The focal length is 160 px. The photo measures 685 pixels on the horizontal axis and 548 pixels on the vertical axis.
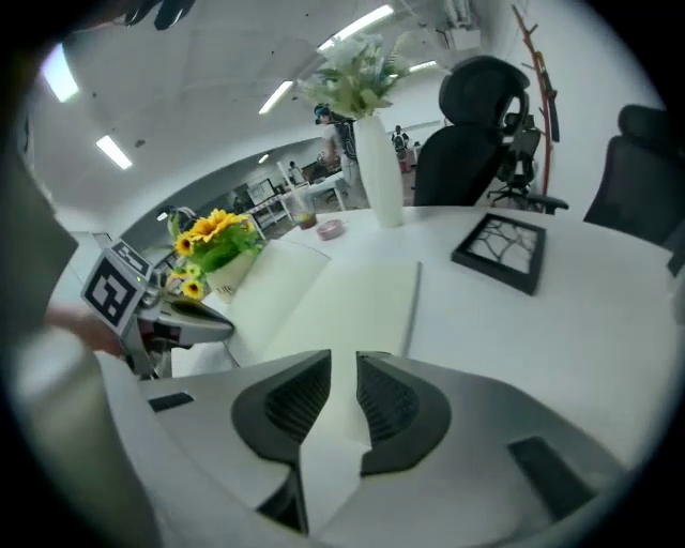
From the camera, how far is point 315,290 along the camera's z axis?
9.27 inches

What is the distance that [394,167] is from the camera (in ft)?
0.801

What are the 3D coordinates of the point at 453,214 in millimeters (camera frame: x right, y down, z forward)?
(224, -115, 280)

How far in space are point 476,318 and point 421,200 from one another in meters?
0.304

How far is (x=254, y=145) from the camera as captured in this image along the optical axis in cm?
334.0

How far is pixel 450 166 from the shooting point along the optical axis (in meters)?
0.257

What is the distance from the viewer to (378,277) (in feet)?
0.710

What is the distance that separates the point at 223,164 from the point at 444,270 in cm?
506.4

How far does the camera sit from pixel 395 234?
0.291 meters

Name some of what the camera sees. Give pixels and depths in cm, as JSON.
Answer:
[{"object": "notebook", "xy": [343, 301], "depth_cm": 20.3}, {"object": "tall white vase", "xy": [381, 171], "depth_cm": 24.3}]

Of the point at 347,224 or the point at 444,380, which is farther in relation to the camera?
the point at 347,224

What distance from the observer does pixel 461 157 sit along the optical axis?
0.804 feet

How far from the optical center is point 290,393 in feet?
0.205

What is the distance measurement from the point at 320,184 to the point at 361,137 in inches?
76.43

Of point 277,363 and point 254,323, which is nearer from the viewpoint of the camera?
point 277,363

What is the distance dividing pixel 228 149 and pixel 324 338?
16.756 feet

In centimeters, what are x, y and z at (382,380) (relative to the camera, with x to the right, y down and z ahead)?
(2.1, 5.9, 7.5)

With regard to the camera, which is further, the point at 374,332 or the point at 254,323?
the point at 254,323
